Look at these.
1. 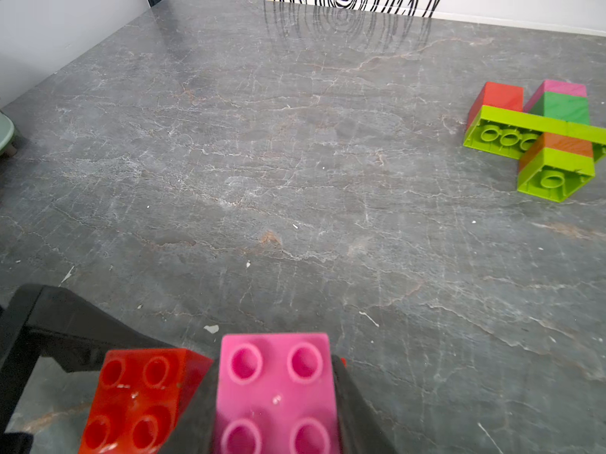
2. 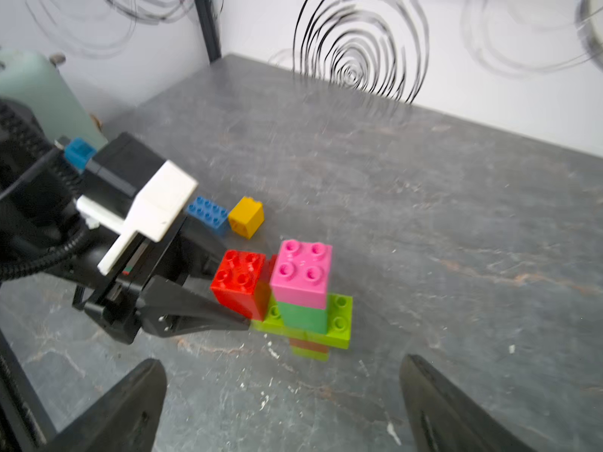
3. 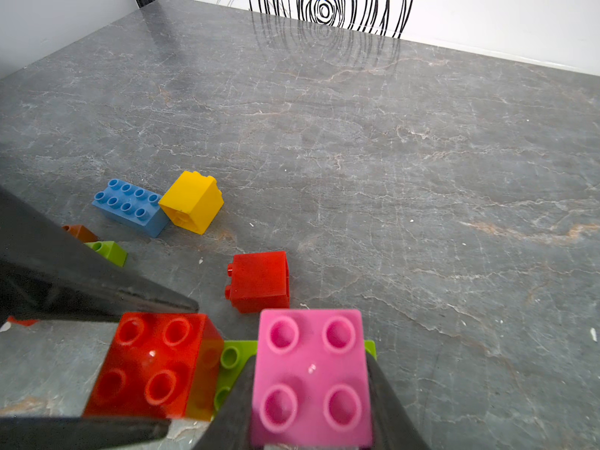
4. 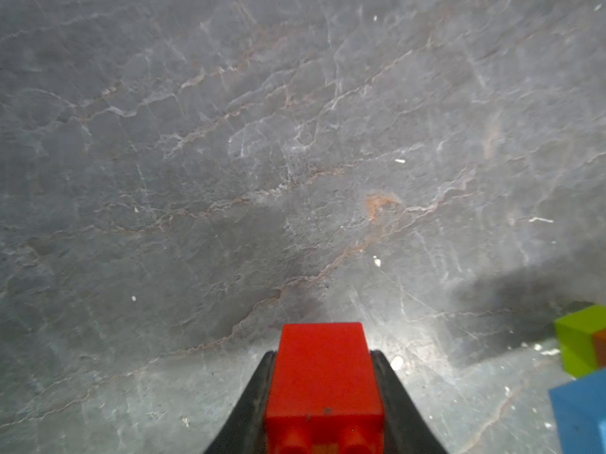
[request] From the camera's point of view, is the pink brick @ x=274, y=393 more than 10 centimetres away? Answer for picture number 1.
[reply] no
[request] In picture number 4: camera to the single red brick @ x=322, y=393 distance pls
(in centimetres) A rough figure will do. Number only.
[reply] 7
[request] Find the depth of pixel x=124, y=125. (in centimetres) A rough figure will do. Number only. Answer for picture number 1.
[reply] 31
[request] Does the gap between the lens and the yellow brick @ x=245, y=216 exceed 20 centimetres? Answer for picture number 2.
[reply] yes
